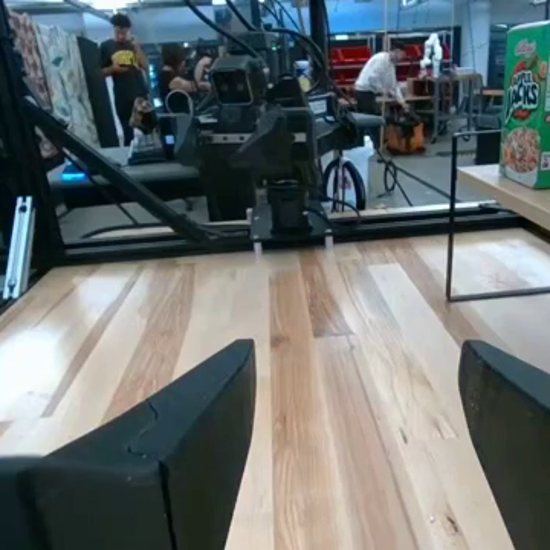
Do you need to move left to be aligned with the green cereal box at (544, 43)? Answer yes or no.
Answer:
No
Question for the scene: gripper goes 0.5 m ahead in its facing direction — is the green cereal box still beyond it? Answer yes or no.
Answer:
No
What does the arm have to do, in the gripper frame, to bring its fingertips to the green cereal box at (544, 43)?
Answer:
0.157 m right, 0.091 m up, 0.303 m forward
